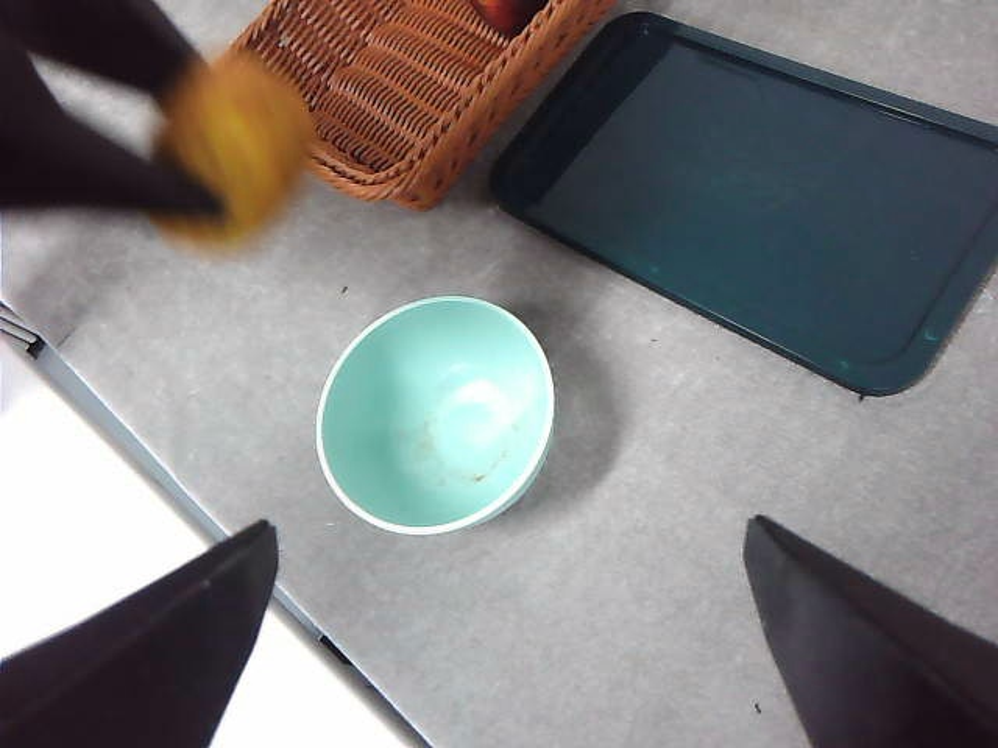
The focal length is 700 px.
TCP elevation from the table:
22.9 centimetres.
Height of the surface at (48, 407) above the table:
0.0 centimetres.
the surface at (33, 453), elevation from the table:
0.0 centimetres.
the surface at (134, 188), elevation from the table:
23.6 centimetres.
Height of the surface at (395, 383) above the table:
2.4 centimetres.
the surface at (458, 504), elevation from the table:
1.5 centimetres.
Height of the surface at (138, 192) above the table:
23.5 centimetres.
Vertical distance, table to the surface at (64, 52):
23.5 centimetres.
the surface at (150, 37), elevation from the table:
23.2 centimetres.
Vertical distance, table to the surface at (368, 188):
6.2 centimetres.
